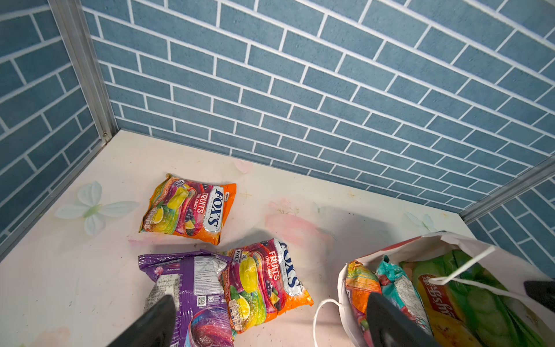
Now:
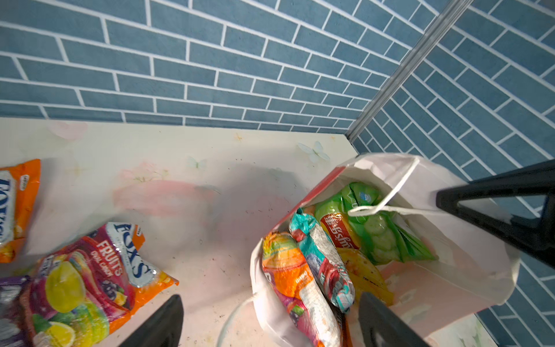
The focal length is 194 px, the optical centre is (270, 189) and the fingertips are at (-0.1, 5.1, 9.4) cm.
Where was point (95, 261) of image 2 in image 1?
[266, 263]
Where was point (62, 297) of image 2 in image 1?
[247, 281]
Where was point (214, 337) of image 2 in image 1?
out of view
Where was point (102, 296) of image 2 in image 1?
[265, 291]
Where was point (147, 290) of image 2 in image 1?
[295, 300]
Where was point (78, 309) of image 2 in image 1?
[253, 293]
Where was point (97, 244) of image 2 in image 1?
[269, 252]
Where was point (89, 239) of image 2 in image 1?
[263, 246]
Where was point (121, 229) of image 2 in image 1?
[283, 246]
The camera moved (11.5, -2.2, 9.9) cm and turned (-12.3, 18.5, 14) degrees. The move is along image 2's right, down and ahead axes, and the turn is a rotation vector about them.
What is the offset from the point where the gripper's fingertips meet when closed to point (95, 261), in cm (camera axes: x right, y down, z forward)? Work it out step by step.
Same point in image 1: (266, 263)
Lens distortion: small
Corrected for the turn = (266, 263) rotated by (12.3, -18.5, -14) degrees = (217, 227)
Shift in x = 217 − 95 = 122 px
Pixels from centre = 217 − 270 = -53 px
Depth = (focal length × move right − pixels from centre × move ahead) ÷ shift = (194 × 11.5 − (-53) × 9.9) ÷ 122 = (2231 − (-524.7)) ÷ 122 = 2755.7 ÷ 122 = 22.6 cm
Right of the camera ≈ -20.4 cm
Down from the camera ≈ 7.7 cm
From the fingertips = (right, down, depth) − fingertips = (-20.4, 7.7, 22.6) − (-0.1, 5.1, 9.4) = (-20.3, 2.6, 13.2) cm
Between the fingers? no
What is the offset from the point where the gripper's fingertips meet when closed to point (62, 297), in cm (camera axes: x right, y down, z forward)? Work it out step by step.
Same point in image 1: (247, 281)
Lens distortion: small
Corrected for the turn = (247, 281) rotated by (12.3, -18.5, -14) degrees = (203, 249)
Shift in x = 203 − 62 = 141 px
Pixels from centre = 203 − 270 = -67 px
Depth = (focal length × move right − pixels from centre × move ahead) ÷ shift = (194 × 11.5 − (-67) × 9.9) ÷ 141 = (2231 − (-663.3)) ÷ 141 = 2894.3 ÷ 141 = 20.5 cm
Right of the camera ≈ -22.0 cm
Down from the camera ≈ 10.6 cm
From the fingertips = (right, down, depth) − fingertips = (-22.0, 10.6, 20.5) − (-0.1, 5.1, 9.4) = (-21.9, 5.5, 11.1) cm
Between the fingers? no
